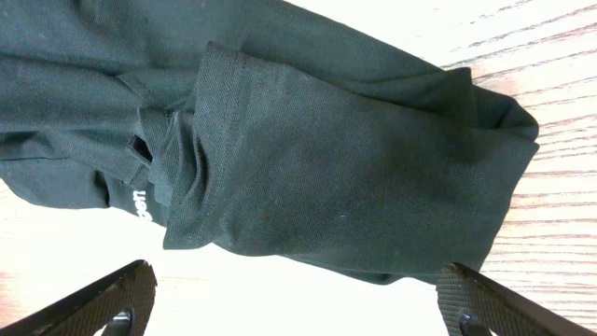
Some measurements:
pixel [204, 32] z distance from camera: 0.18m
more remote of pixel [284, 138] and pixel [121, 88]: pixel [121, 88]
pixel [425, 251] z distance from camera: 0.17m
